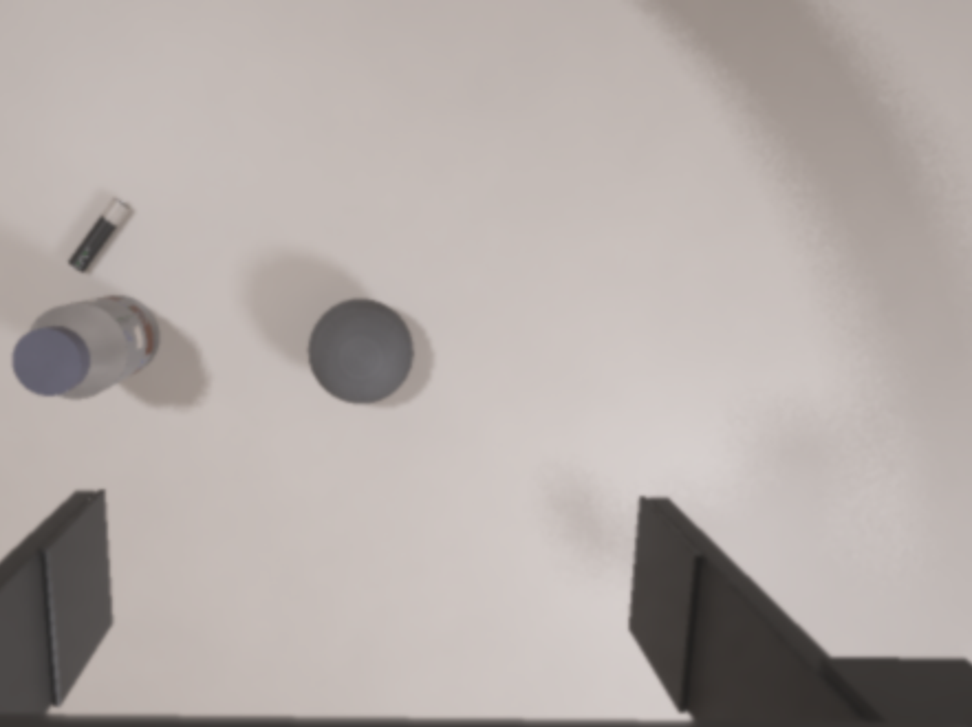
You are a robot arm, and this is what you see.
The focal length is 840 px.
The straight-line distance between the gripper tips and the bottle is 28.5 cm.
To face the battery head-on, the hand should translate 14.9 cm to the left and 4.0 cm up.
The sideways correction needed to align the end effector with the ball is 0.7 cm to the left.
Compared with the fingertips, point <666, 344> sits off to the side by 16.7 cm to the right.
